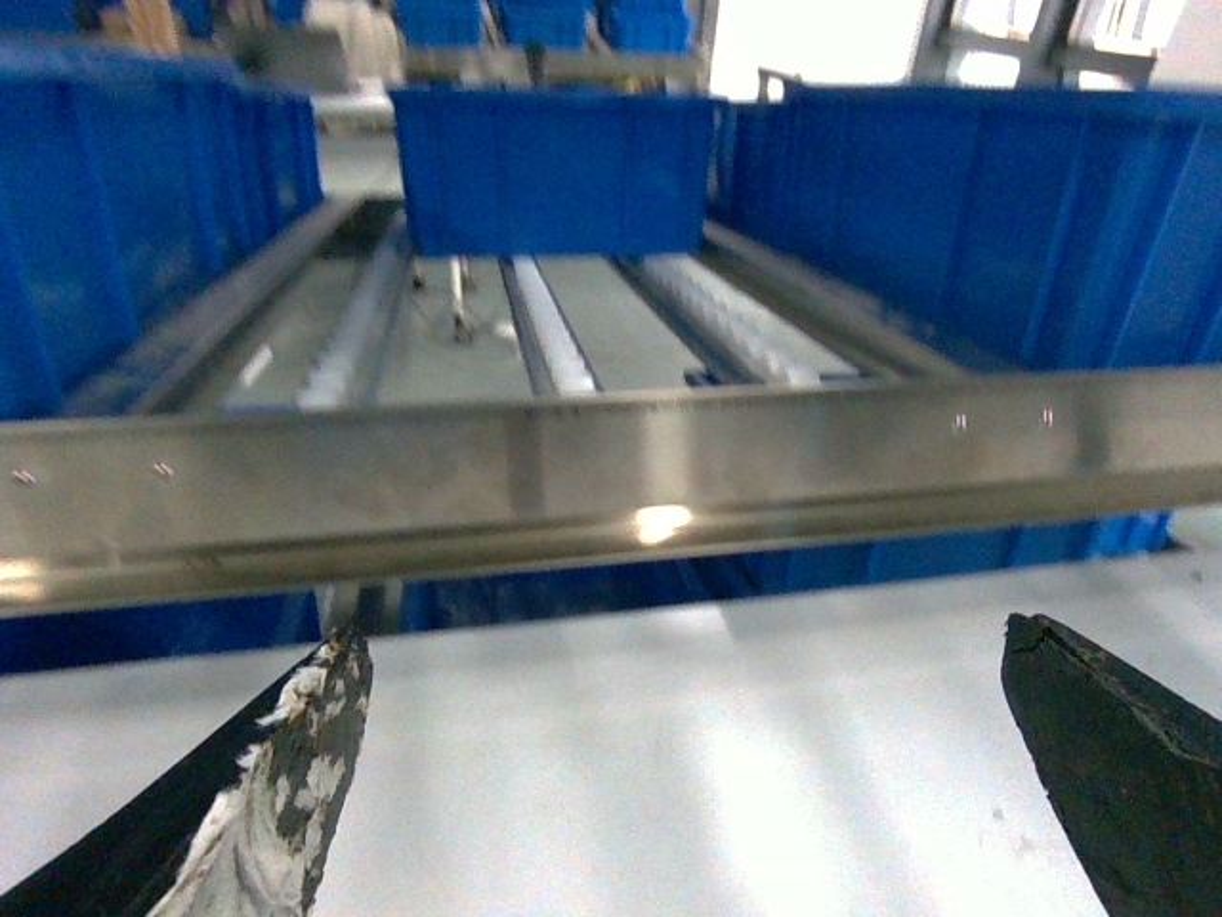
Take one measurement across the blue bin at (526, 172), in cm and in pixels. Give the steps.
Physical span ≈ 31.7 cm
Endpoints: (403, 172), (705, 172)
Span in the image = 705 − 403 = 302 px
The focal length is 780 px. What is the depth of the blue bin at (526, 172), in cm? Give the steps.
Depth = focal length × physical span ÷ span in the image = 780 × 31.7 ÷ 302 = 81.9 cm
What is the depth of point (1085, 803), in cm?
8.7
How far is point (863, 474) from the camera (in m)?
0.436
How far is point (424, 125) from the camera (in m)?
0.762
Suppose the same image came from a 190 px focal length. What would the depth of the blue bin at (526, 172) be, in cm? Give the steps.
Depth = focal length × physical span ÷ span in the image = 190 × 31.7 ÷ 302 = 19.9 cm
